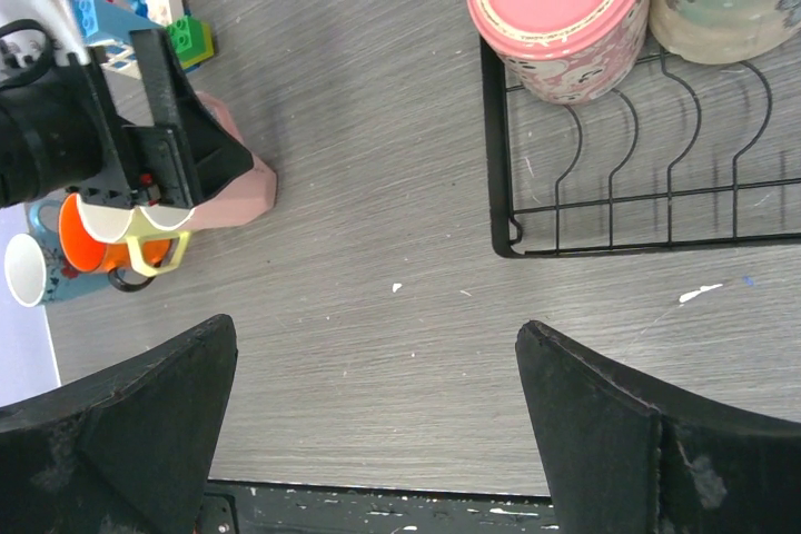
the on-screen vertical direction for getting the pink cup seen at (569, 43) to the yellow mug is down
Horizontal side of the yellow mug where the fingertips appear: right
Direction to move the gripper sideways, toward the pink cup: right.
